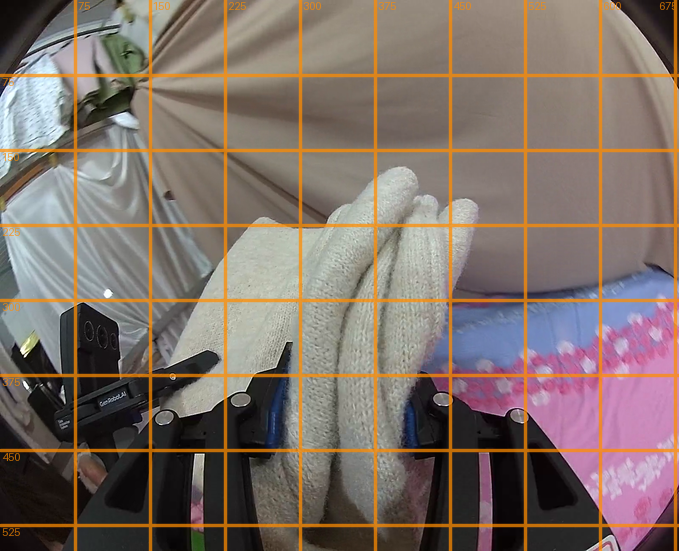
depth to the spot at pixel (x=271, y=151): 52 centimeters
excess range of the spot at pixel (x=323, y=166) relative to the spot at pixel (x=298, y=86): 12 centimeters
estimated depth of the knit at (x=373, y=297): 10 centimeters
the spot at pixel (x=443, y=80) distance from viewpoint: 31 centimeters
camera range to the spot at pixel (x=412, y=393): 9 centimeters
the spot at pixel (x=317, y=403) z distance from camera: 9 centimeters
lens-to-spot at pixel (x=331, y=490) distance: 8 centimeters
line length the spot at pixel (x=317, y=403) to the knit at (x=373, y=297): 4 centimeters
